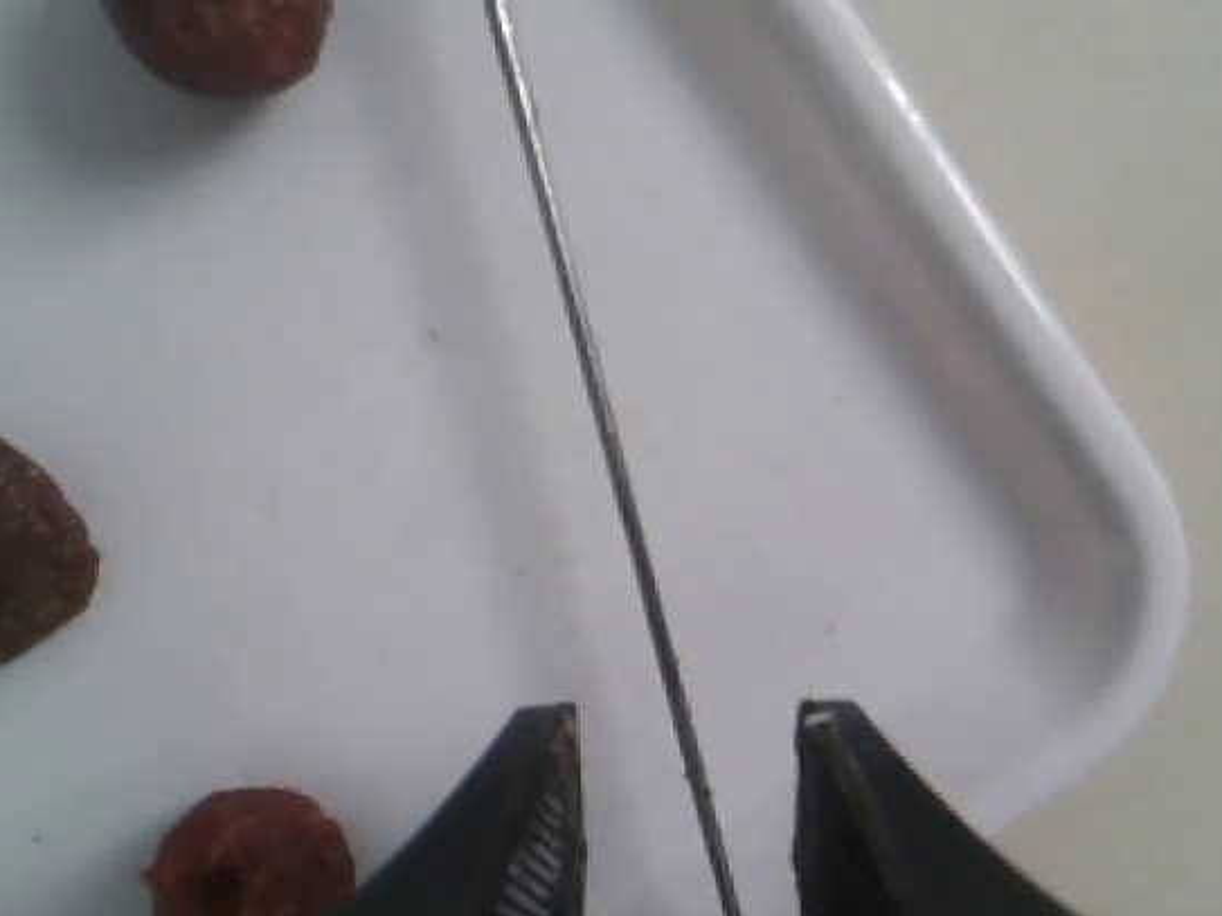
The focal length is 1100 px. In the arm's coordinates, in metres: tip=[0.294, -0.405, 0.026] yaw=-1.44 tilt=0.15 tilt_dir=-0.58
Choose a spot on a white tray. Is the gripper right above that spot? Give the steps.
White tray: at (271, 327)
Where the gripper would land: (663, 661)
Offset right in the picture ~ -0.049 m
Offset up in the picture ~ 0.046 m
Picture right, in the arm's axes = (cos(yaw), sin(yaw)) = (cos(-1.44), sin(-1.44)) = (0.130, -0.991)
Picture up, in the arm's axes = (-sin(yaw), cos(yaw)) = (0.991, 0.130)
Move = offset right * picture right + offset up * picture up = -0.049 * (0.130, -0.991) + 0.046 * (0.991, 0.130) = (0.039, 0.055) m
Goal = tip + move = (0.294, -0.405) + (0.039, 0.055) = (0.333, -0.350) m
Length of the move = sqrt(0.039**2 + 0.055**2) = 0.067 m
Lined up (within 0.02 m)? 0.067 >= 0.02, so no
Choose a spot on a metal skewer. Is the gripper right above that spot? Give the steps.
Metal skewer: at (541, 163)
Where the gripper would land: (663, 661)
Offset right in the picture ~ -0.016 m
Offset up in the picture ~ 0.066 m
Picture right, in the arm's axes = (cos(yaw), sin(yaw)) = (cos(-1.44), sin(-1.44)) = (0.130, -0.991)
Picture up, in the arm's axes = (-sin(yaw), cos(yaw)) = (0.991, 0.130)
Move = offset right * picture right + offset up * picture up = -0.016 * (0.130, -0.991) + 0.066 * (0.991, 0.130) = (0.063, 0.024) m
Goal = tip + move = (0.294, -0.405) + (0.063, 0.024) = (0.357, -0.381) m
Length of the move = sqrt(0.063**2 + 0.024**2) = 0.067 m
Lined up (within 0.02 m)? 0.067 >= 0.02, so no
